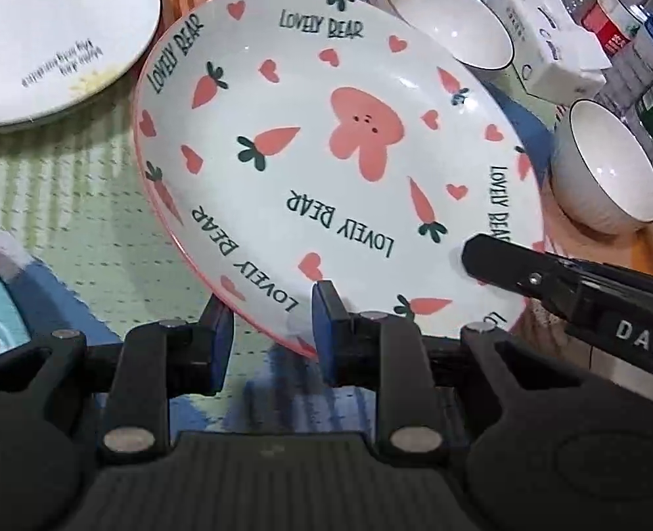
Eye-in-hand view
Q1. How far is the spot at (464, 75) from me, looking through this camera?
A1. 24.8 cm

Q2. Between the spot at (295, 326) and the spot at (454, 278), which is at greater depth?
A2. the spot at (454, 278)

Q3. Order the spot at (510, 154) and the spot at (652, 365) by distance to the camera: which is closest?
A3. the spot at (652, 365)

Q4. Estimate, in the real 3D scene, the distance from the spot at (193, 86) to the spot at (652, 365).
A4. 20.9 cm

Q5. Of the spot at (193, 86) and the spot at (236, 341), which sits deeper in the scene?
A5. the spot at (236, 341)

